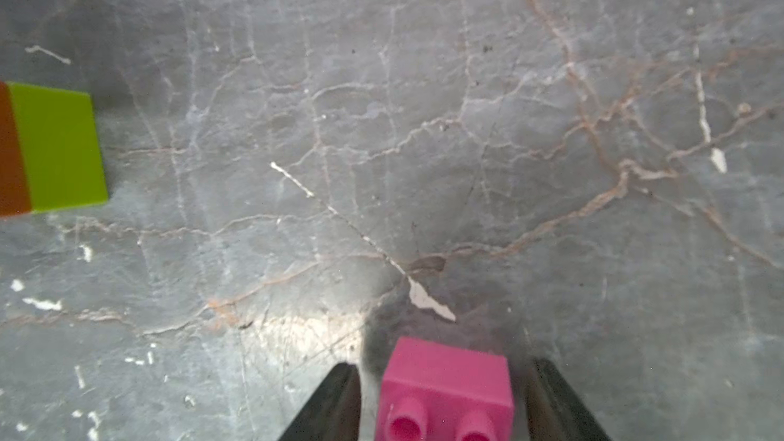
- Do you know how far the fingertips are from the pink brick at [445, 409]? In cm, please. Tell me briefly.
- About 1.3 centimeters straight-line.
